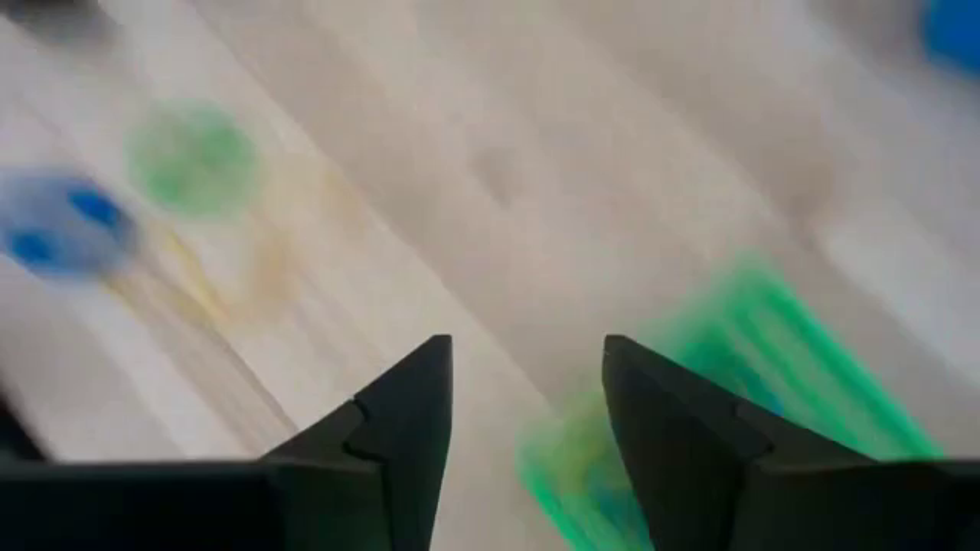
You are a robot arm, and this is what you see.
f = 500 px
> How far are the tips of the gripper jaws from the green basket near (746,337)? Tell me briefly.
Close to 15.7 centimetres.
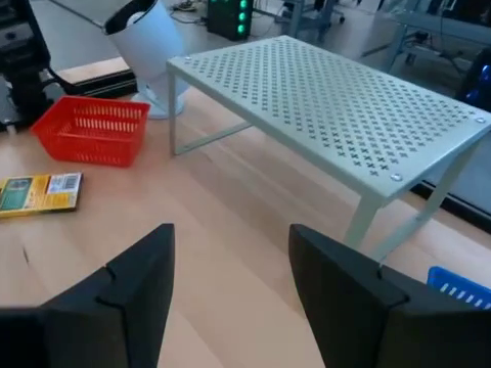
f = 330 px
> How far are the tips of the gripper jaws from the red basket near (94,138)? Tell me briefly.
Close to 40.3 centimetres.
